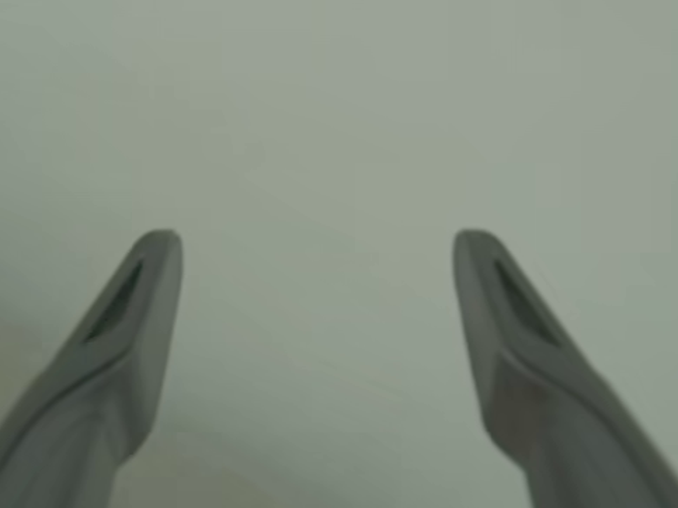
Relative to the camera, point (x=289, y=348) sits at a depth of 57.7 centimetres.
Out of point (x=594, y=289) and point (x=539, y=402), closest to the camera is point (x=539, y=402).
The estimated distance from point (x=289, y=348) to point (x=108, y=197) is 19.9 centimetres.
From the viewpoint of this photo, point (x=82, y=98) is 54.4 centimetres away.
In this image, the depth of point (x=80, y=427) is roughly 7.6 centimetres.
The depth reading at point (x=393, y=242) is 53.0 centimetres.
